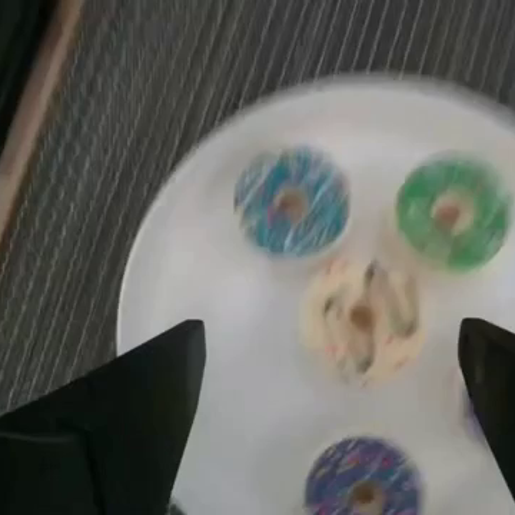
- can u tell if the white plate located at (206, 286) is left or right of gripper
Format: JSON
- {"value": "left"}
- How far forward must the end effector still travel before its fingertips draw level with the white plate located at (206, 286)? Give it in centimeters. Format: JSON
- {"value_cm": 7.6}
